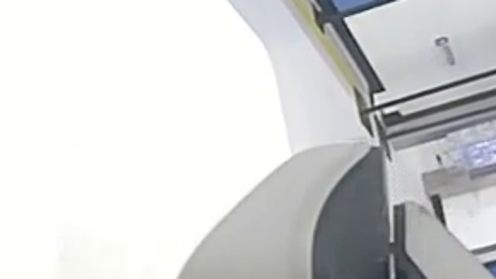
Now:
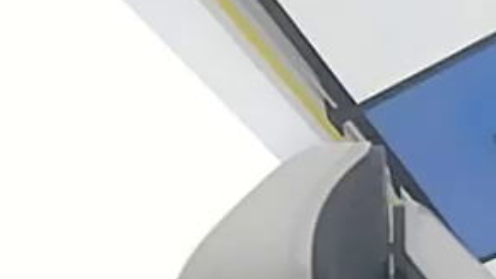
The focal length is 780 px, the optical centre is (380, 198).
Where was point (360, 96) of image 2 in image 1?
out of view
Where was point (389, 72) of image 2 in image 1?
out of view
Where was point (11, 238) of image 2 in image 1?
out of view
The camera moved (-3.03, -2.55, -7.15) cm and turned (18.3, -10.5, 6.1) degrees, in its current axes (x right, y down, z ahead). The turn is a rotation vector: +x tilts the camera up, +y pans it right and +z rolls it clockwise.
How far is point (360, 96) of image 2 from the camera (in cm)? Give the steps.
Same point in image 1: out of view, so can't triangulate
Estimated depth: about 274.2 cm
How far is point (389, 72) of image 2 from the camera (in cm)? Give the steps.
Same point in image 1: out of view, so can't triangulate
Estimated depth: about 267.6 cm
